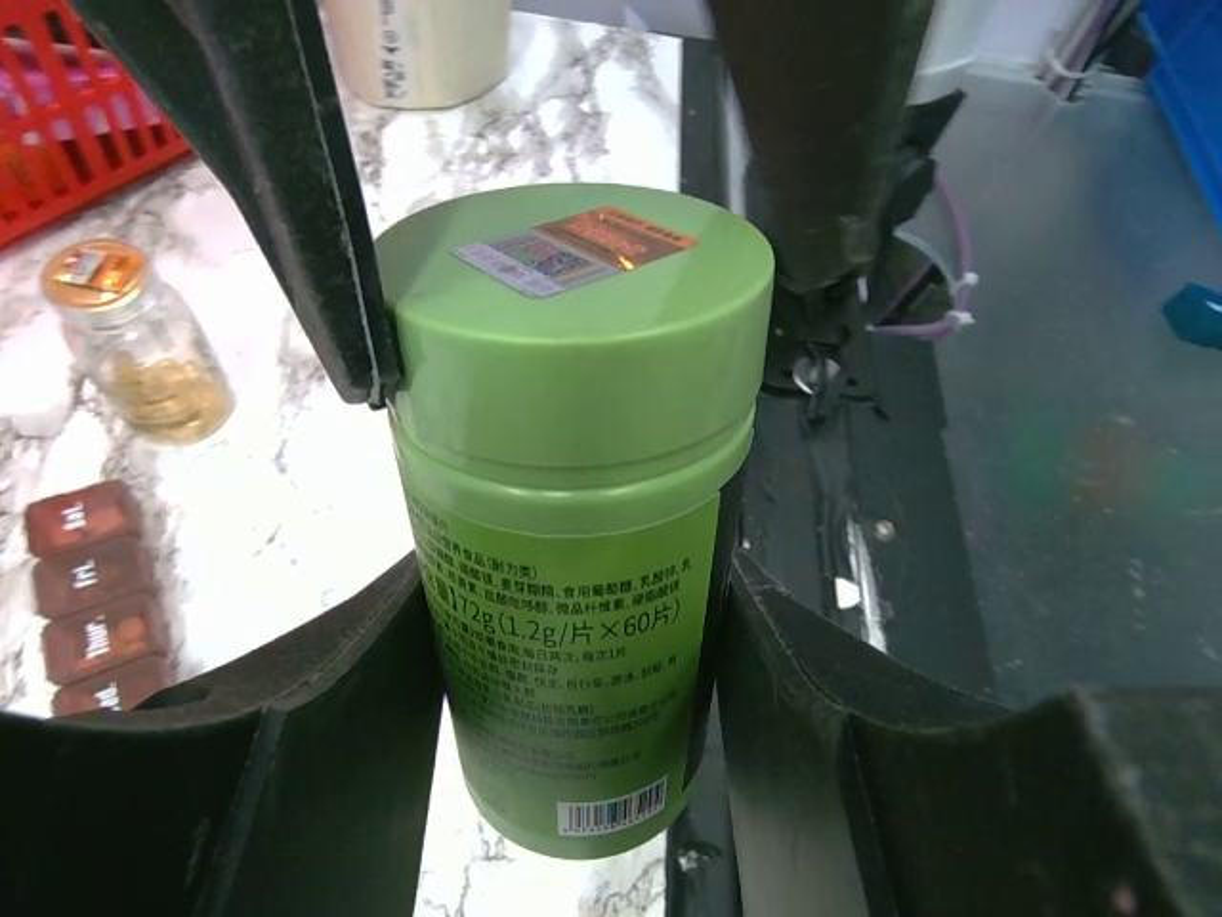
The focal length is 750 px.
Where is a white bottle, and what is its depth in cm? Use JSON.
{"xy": [411, 48], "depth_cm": 47.3}
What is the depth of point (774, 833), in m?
0.090
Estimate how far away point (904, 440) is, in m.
0.425
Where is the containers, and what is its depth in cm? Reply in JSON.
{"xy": [86, 583], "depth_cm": 30.4}
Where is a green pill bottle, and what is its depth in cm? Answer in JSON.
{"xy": [573, 574], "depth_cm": 9.0}
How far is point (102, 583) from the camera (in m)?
0.305
